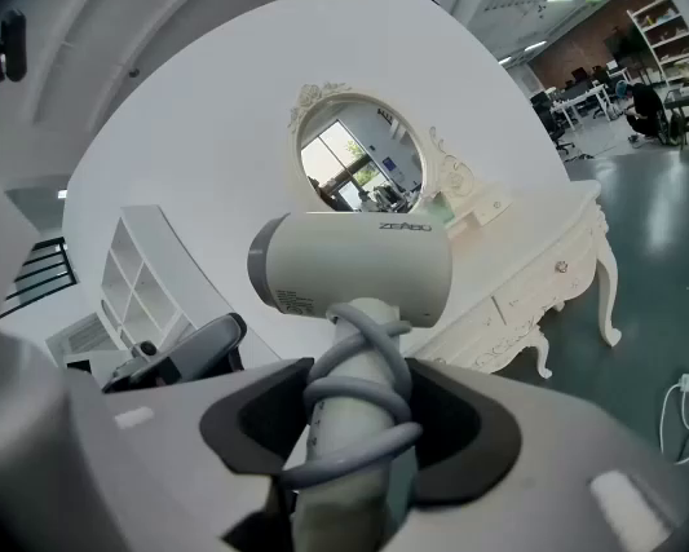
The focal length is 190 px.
**I'm trying to tell which is farther from the camera, the spot at pixel 193,193 or the spot at pixel 286,109.**
The spot at pixel 193,193 is further.

**Which of the spot at pixel 339,321 and the spot at pixel 423,124 is the camera farther from?**
The spot at pixel 423,124 sits farther back.

**The spot at pixel 370,233 and the spot at pixel 486,308: which is further from the camera?**
The spot at pixel 486,308, it's more distant.

**How far is the spot at pixel 423,124 to the spot at pixel 193,193? Measure in centimetres.**
It comes to 109.2 cm.

